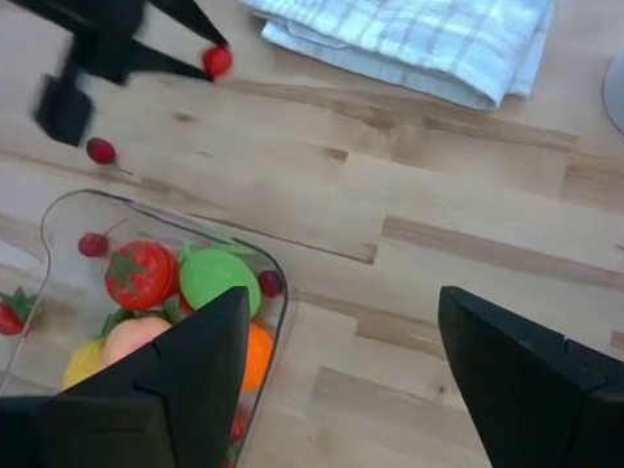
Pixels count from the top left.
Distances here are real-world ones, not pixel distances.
The segment joining pixel (362, 212) and pixel (480, 410) has a length of 11 inches.
Looking through the camera, pixel (538, 252) is about 13 inches away.
Judging by eye, pixel (490, 87) is 13 inches from the camera.
The camera depth at pixel (308, 333) is 13 inches.
Of pixel (480, 410) and pixel (154, 161), the lower depth value goes to pixel (480, 410).
